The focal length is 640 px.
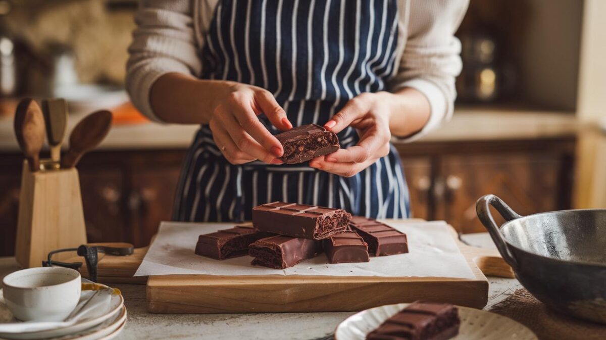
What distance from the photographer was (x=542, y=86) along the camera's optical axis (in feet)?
10.1

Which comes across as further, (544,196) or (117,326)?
(544,196)

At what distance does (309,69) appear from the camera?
4.77 feet

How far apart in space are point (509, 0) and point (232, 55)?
215cm

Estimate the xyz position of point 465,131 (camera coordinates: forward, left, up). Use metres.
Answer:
(2.64, -0.67, 0.16)

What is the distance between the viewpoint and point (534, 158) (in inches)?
108

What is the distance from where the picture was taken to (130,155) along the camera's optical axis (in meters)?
2.47

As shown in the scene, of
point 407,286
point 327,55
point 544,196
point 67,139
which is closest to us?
point 407,286

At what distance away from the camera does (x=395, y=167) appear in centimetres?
162

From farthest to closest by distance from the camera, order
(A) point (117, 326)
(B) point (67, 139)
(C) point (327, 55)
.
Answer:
(B) point (67, 139)
(C) point (327, 55)
(A) point (117, 326)

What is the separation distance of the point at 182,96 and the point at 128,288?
17.5 inches

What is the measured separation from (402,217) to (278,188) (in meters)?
0.34

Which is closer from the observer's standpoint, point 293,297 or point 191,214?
point 293,297

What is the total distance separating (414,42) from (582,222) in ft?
2.15

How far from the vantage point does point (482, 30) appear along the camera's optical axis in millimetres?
3178

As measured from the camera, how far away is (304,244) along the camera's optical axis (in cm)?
117

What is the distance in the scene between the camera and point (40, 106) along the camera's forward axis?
128 cm

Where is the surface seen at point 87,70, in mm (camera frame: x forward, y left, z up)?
(3090, 1036, 478)

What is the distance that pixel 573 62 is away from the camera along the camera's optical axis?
2822mm

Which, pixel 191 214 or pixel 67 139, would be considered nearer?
pixel 191 214

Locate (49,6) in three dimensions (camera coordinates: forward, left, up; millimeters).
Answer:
(2992, 1182, 759)

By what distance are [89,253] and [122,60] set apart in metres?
2.16

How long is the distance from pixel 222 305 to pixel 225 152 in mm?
317
